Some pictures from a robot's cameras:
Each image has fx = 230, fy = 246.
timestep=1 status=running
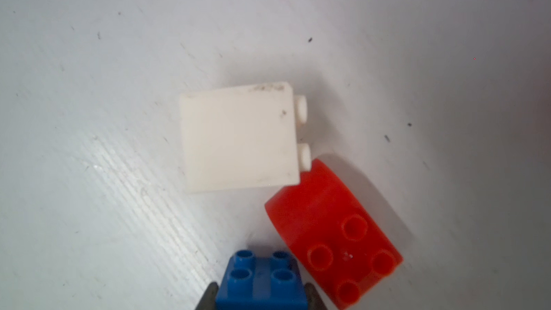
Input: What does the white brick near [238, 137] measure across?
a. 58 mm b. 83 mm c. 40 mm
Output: c.
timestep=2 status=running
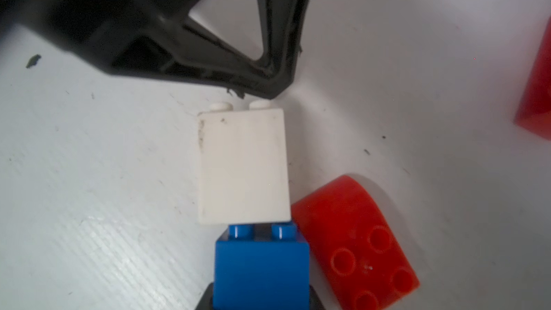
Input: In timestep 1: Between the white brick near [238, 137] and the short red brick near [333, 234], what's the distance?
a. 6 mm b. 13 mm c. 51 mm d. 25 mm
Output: c.
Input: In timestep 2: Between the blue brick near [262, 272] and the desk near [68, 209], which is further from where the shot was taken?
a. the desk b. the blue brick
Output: a.
